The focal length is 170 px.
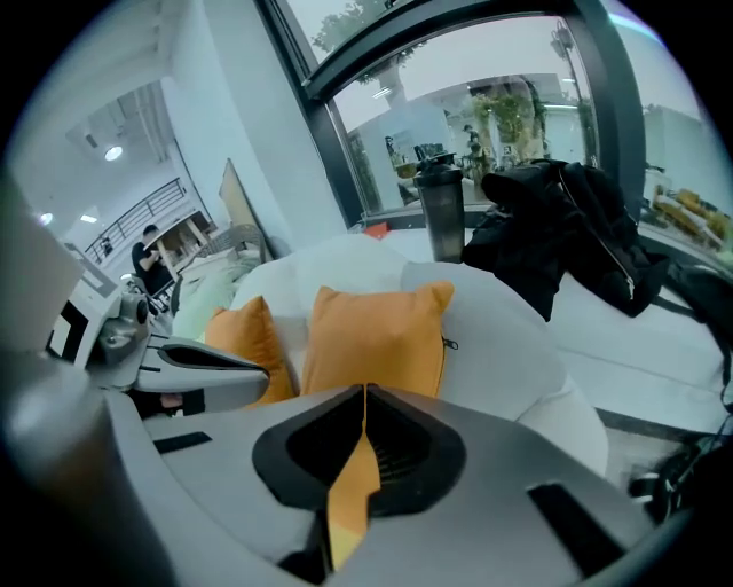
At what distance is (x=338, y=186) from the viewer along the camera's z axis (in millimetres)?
652

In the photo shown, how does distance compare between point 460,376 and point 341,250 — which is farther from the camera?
point 341,250

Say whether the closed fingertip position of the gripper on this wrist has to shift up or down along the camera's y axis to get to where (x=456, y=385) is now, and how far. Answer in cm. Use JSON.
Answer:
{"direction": "down", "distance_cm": 5.4}

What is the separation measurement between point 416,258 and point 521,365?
34.0cm

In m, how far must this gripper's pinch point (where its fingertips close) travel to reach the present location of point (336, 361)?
0.05

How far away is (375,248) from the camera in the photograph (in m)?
0.29

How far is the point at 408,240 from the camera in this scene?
20.99 inches

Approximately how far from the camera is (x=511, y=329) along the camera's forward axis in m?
0.15

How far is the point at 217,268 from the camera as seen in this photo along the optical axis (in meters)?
0.51

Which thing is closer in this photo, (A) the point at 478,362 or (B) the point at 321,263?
(A) the point at 478,362

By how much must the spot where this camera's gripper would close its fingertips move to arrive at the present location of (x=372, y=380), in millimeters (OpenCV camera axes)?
(13, 18, 36)

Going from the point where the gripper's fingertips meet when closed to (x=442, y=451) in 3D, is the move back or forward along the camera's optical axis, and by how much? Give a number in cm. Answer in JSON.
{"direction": "back", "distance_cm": 6.3}

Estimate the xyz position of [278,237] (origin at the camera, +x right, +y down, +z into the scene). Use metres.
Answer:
(-0.390, -0.272, 0.698)

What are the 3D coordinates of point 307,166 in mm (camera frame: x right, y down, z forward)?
(-226, -507, 548)

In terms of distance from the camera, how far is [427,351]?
14.6cm

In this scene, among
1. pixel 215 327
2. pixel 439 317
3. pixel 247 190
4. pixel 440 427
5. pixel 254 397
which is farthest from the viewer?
pixel 247 190

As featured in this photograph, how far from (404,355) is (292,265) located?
0.31m

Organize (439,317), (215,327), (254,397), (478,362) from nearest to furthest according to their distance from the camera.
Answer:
(254,397) < (439,317) < (478,362) < (215,327)

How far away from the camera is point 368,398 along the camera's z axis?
0.10 metres

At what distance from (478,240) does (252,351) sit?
0.46 m

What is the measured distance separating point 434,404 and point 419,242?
49.3 cm

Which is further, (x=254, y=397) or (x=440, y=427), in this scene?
(x=254, y=397)

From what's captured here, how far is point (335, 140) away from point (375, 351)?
33.13 inches

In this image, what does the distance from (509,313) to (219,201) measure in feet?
6.11

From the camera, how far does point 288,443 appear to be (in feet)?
0.15

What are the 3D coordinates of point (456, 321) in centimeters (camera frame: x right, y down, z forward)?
(10.8, 2.7, 19.2)

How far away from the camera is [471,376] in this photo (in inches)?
6.92
